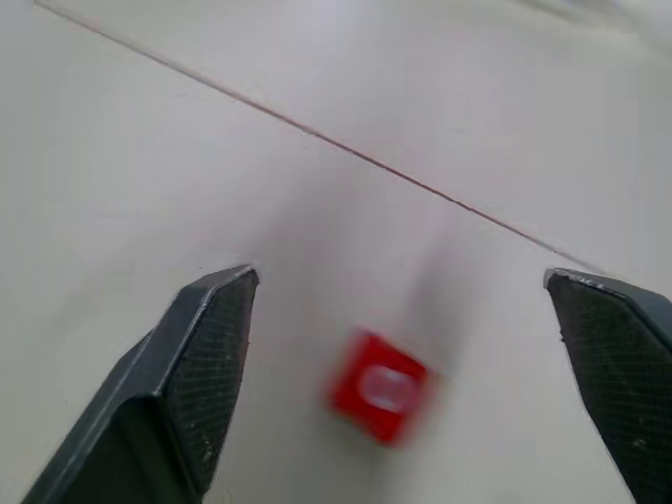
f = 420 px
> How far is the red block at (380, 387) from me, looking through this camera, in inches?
5.8
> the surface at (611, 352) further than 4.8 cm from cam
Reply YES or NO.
YES
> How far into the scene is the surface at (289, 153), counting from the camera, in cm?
21.2
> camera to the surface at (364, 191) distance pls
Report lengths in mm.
206
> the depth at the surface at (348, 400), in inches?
5.6
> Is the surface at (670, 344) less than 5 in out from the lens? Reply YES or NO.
YES
